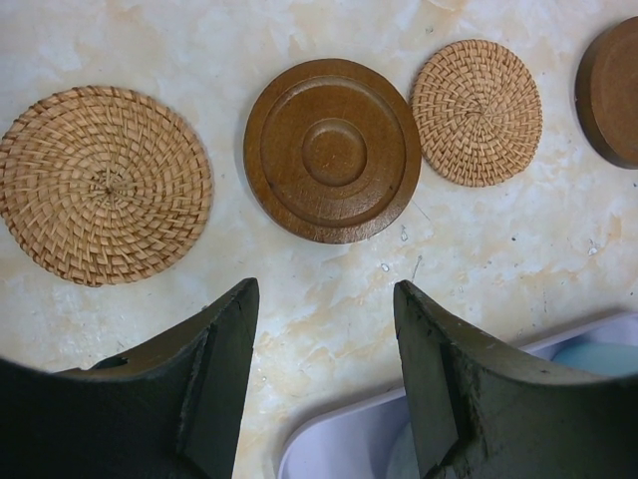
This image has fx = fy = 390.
How much jaw opening does the brown coaster located at [333, 155] require? Roughly is fine. Spell it out.
Answer:
eleven centimetres
Find the depth of the woven coaster located at [107, 187]. Roughly is fine. Spell it out.
Answer:
twenty-one centimetres
Based on this photo, what's the distance between the brown coaster located at [333, 155] and the woven coaster located at [107, 187]? Roughly is fine. Spell it out.
Answer:
thirteen centimetres
